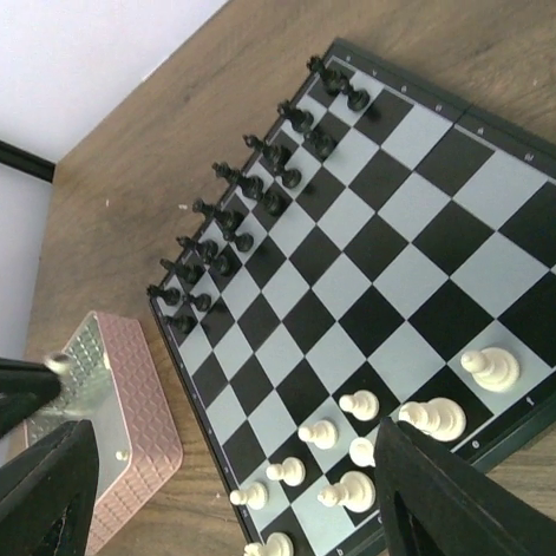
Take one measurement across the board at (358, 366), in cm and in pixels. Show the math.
Physical size ~ 28.2 cm
Edge pixels: (243, 529), (524, 132)
Size in pixels = sqrt((524 - 243)**2 + (529 - 132)**2) = 486 px
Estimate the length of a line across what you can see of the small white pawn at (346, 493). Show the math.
Physical size ~ 1.8 cm
Edge pixels: (344, 506), (351, 471)
Size in pixels = sqrt((351 - 344)**2 + (506 - 471)**2) = 36 px
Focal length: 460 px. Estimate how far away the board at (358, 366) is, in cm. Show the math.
Depth = focal length * physical size / size in pixels = 460 * 28.2 / 486 = 26.7 cm
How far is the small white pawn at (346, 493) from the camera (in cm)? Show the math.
Depth = focal length * physical size / size in pixels = 460 * 1.8 / 36 = 23.0 cm
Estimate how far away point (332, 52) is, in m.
0.350
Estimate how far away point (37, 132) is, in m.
0.779
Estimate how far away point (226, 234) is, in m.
0.359
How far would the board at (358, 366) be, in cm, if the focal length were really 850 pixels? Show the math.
Depth = focal length * physical size / size in pixels = 850 * 28.2 / 486 = 49.3 cm
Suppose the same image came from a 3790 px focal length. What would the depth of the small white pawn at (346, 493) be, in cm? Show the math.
Depth = focal length * physical size / size in pixels = 3790 * 1.8 / 36 = 189.5 cm
